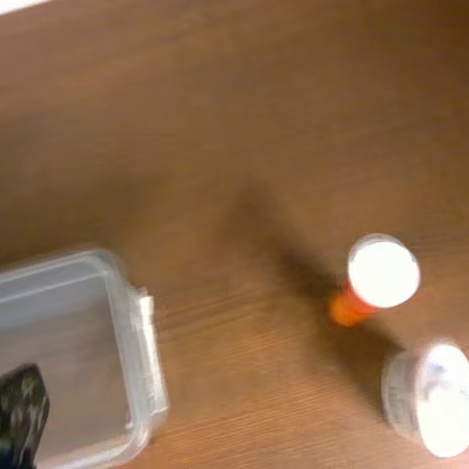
left or right to line up w/ the container located at (56, 314)? Tell me briefly.
Answer: Left, as far as I can tell.
How far does the arm still need to advance before the fingertips are even with the container located at (56, 314)? Tell me briefly.
Answer: The container located at (56, 314): 23.6 centimetres.
